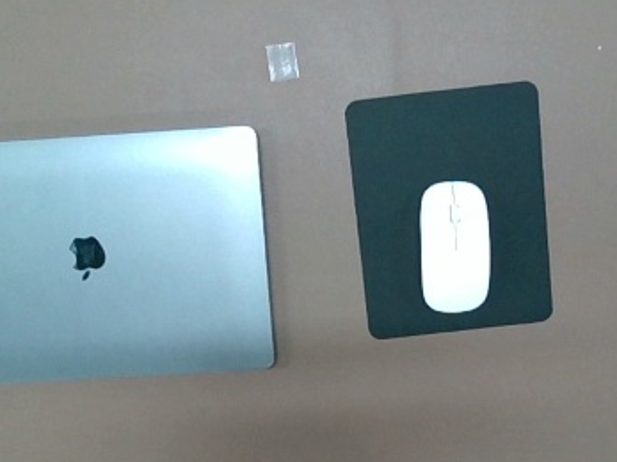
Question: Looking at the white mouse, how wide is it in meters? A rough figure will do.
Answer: 0.06 meters

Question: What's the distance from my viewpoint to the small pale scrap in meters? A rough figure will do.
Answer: 0.57 meters

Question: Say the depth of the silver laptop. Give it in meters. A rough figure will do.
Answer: 0.59 meters

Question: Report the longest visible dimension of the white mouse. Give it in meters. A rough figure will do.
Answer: 0.11 meters

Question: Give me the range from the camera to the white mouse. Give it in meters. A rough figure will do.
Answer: 0.59 meters

